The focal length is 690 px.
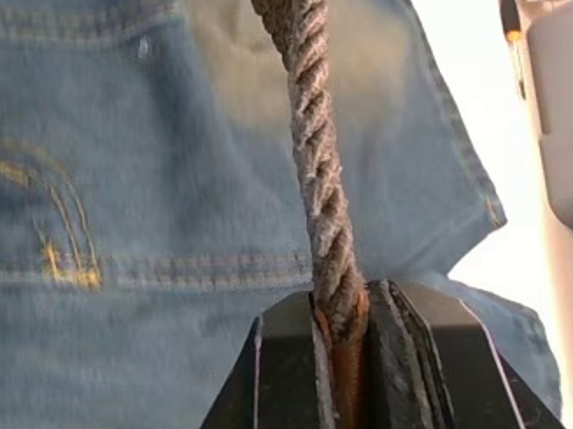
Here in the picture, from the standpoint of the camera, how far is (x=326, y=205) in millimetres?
86

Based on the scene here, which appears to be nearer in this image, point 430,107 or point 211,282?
point 211,282

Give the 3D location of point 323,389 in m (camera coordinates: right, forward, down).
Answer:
(0.004, 0.068, 0.017)

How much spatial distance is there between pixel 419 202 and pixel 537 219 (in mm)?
172

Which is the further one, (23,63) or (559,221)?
(559,221)

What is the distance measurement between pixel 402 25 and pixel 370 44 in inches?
1.77

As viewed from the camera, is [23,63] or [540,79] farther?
[540,79]

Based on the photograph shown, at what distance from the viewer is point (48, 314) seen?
199 millimetres

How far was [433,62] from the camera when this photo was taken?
442mm

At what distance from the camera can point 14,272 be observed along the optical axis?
19.6 cm

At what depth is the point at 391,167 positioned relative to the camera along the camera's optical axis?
0.369 m

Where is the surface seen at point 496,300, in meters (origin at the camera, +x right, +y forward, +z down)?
(0.123, 0.400, 0.050)

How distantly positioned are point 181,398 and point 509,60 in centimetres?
45.2

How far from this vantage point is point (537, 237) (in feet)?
1.622

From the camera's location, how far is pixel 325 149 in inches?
3.51

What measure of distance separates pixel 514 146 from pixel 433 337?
1.575ft

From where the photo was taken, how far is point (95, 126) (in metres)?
0.233

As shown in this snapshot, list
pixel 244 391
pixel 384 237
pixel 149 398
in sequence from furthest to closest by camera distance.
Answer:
pixel 384 237 → pixel 149 398 → pixel 244 391

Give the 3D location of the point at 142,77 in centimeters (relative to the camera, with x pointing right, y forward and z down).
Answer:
(-5.1, 25.1, -4.9)

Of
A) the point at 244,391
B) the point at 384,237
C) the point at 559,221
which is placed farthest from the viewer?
the point at 559,221

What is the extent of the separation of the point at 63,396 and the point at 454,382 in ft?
0.498

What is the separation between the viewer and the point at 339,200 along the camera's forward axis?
8.7 centimetres

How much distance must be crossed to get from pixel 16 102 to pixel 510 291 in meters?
0.327
